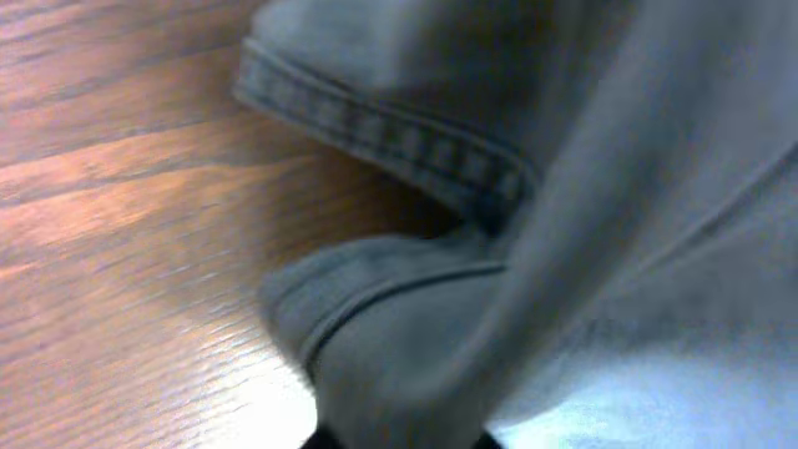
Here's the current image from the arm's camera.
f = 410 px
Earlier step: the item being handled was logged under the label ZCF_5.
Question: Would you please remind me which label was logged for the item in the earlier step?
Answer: ZCF_5

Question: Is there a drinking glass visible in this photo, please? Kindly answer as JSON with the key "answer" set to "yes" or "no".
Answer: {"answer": "no"}

Question: Is it an upward or downward move in the gripper's image to point at the grey cloth at pixel [599, 187]?
Answer: up

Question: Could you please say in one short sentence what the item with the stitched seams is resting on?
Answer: The item with the stitched seams is resting on a brown wooden surface.

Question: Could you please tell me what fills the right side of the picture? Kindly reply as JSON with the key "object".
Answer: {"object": "grey-blue fabric with stitched seams"}

